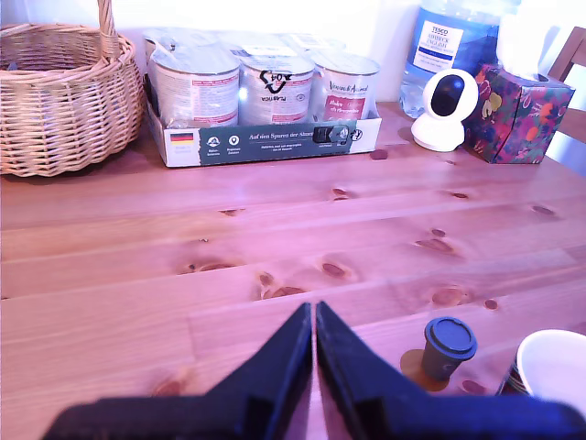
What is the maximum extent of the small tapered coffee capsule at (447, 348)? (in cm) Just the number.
4.8
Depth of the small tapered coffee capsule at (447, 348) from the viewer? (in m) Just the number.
0.295
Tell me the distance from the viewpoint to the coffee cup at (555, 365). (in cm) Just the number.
27.8
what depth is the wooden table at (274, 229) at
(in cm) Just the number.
44.6
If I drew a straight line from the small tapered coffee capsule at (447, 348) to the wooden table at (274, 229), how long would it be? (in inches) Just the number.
8.4
